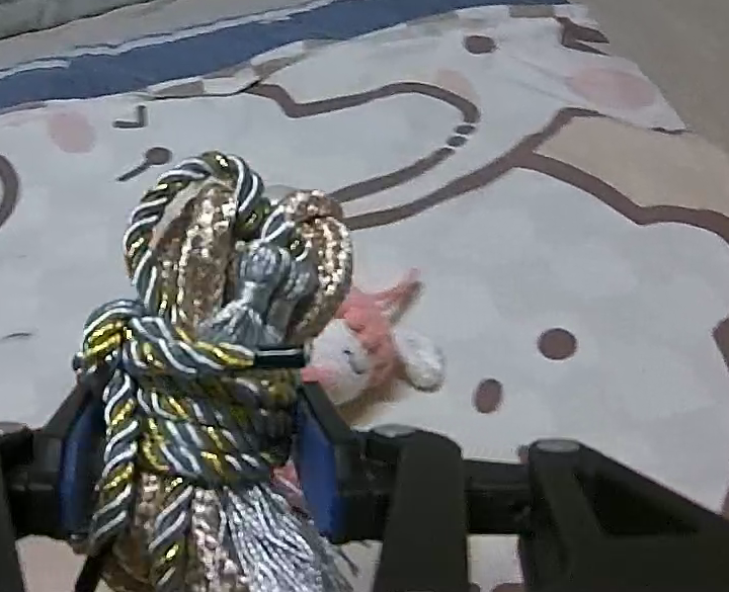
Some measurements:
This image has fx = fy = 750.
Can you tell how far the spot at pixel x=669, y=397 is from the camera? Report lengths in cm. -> In camera coordinates, the spot at pixel x=669, y=397 has a depth of 33.5 cm.
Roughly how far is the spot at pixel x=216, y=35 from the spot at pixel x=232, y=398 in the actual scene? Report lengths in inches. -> The spot at pixel x=216, y=35 and the spot at pixel x=232, y=398 sit about 19.7 in from each other.
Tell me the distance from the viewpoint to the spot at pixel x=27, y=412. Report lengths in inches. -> Looking through the camera, the spot at pixel x=27, y=412 is about 13.5 in away.
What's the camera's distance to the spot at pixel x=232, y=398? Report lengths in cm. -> Relative to the camera, the spot at pixel x=232, y=398 sits at a depth of 12.6 cm.
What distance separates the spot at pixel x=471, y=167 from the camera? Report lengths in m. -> The distance between the lens and the spot at pixel x=471, y=167 is 0.438 m.
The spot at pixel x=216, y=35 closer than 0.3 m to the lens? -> No.
